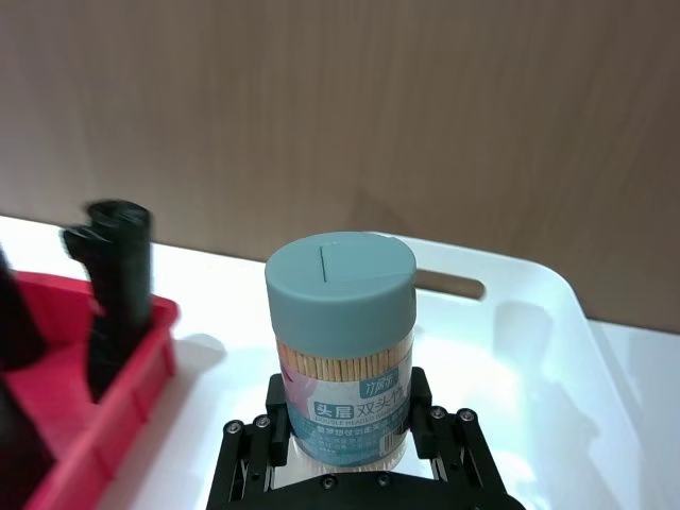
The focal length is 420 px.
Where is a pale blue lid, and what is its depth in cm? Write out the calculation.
Position in the image: (341, 291)
Opposite edges: (268, 294), (414, 294)
Size in pixels = 414 - 268 = 146 px
Actual size ≈ 4.1 cm
Depth = focal length · actual size / size in pixels = 420 · 4.1 / 146 = 11.8 cm
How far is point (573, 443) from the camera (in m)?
0.292
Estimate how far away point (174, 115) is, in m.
0.433
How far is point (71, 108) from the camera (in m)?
0.448
